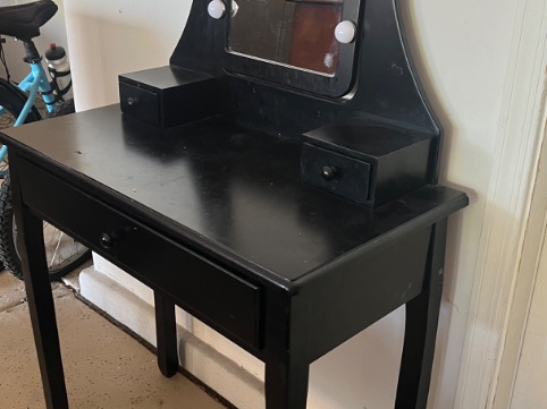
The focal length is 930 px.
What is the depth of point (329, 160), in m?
1.177
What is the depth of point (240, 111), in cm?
143.4
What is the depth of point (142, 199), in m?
1.172
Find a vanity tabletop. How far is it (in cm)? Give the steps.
Pixel: (221, 189)
Edges: (0, 135), (463, 206)
Size in the image = √((463 − 0)² + (206 − 135)²) = 468 px
Actual size ≈ 60.2 cm
Depth = focal length × actual size / size in the image = 930 × 60.2 / 468 = 119.6 cm
